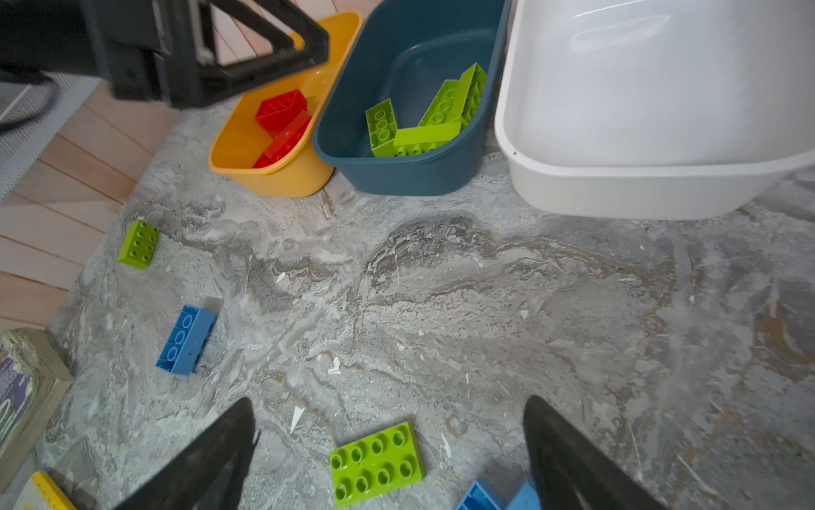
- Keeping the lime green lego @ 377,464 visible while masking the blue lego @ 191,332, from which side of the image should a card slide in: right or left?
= left
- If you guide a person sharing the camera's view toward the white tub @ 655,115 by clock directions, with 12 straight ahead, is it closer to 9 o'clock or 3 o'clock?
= 3 o'clock
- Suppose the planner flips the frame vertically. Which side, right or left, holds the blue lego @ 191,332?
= left
